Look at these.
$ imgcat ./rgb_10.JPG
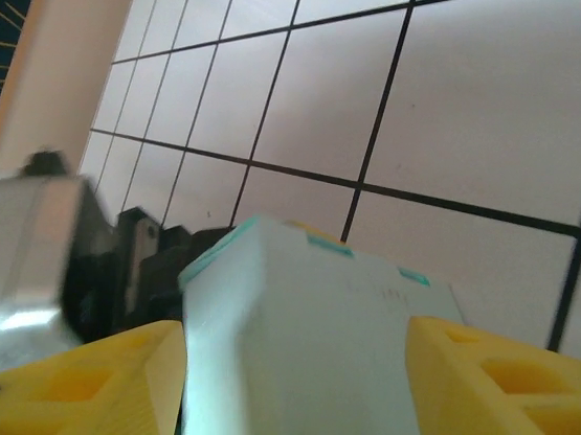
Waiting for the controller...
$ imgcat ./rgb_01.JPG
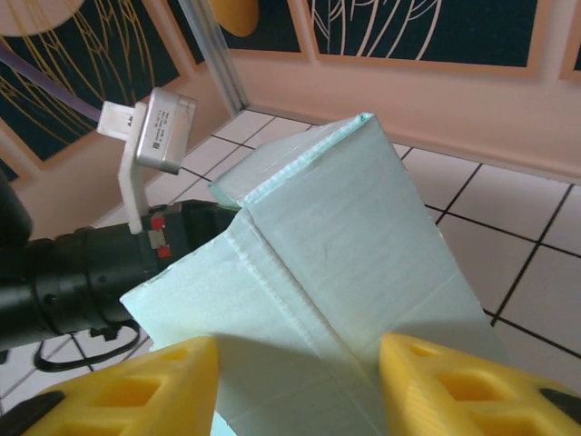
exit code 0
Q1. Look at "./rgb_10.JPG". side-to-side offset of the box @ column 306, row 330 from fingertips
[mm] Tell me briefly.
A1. Probably 3 millimeters right.

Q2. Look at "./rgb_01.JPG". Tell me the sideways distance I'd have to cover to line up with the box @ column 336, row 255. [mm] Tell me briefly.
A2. About 9 millimeters right, I think.

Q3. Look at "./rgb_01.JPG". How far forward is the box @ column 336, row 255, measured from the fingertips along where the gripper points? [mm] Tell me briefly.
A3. Around 8 millimeters to go.

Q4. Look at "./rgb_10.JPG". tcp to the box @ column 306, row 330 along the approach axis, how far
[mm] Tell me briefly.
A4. Around 9 millimeters to go.

